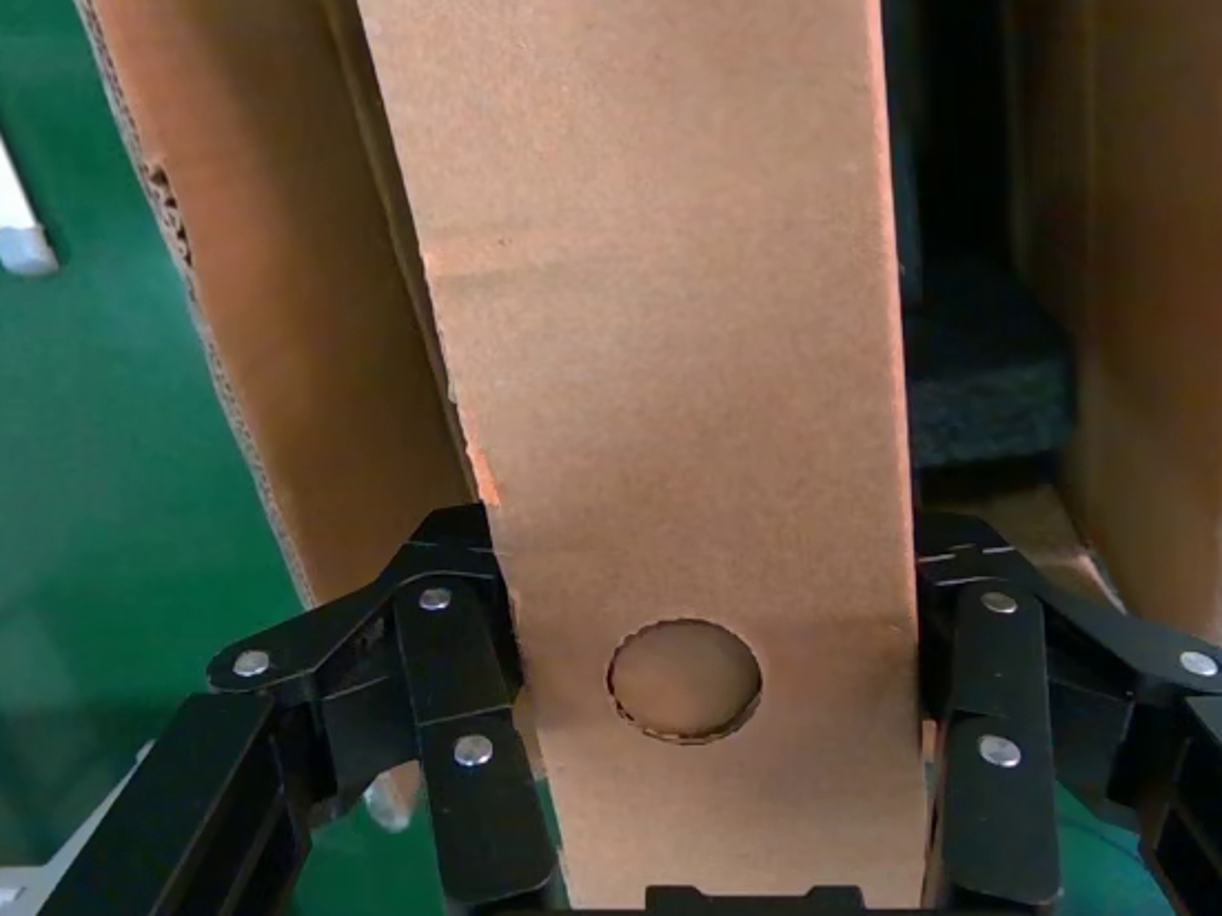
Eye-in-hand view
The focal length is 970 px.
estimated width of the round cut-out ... 0.9 inches.
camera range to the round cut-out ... 5.3 inches.
